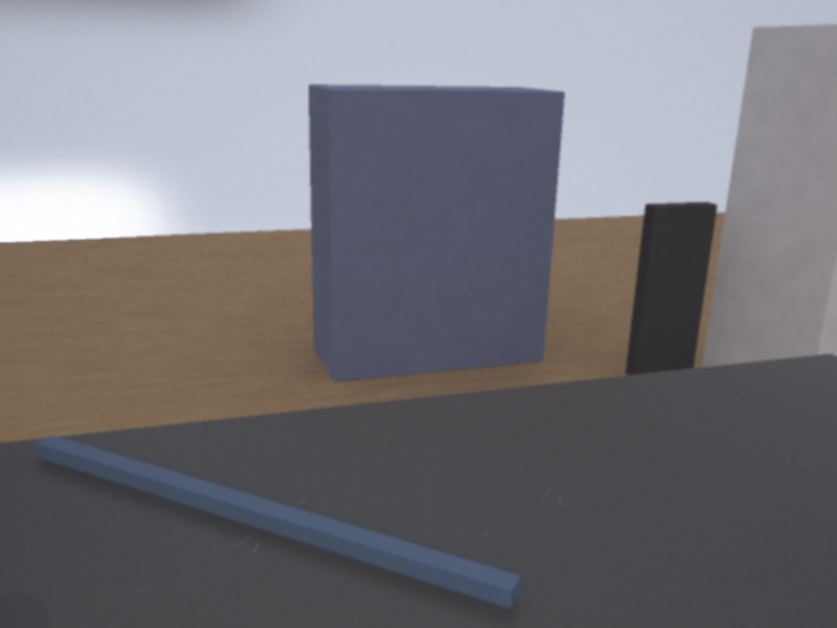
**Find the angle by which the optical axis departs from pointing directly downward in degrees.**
Roughly 72°

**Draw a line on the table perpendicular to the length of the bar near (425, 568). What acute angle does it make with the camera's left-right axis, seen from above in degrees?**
Roughly 65°

